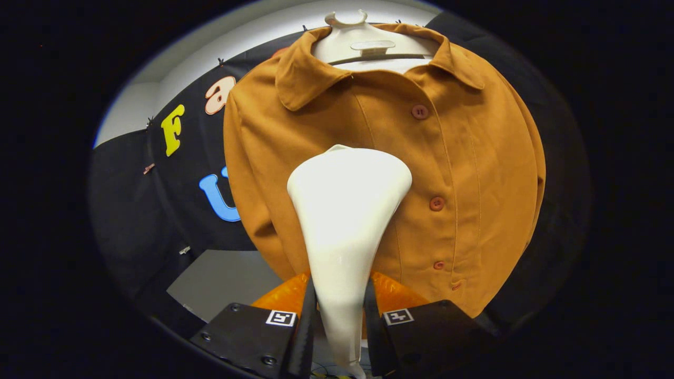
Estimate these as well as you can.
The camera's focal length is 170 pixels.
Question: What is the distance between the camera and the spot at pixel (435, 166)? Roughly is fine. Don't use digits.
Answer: Fourteen centimetres.

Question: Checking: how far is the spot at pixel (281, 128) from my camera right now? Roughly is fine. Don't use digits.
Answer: Fifteen centimetres.

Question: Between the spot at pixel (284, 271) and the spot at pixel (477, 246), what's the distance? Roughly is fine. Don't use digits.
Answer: Twenty-six centimetres.

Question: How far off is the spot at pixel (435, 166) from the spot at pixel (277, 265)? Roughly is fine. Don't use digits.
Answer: Twenty-three centimetres.

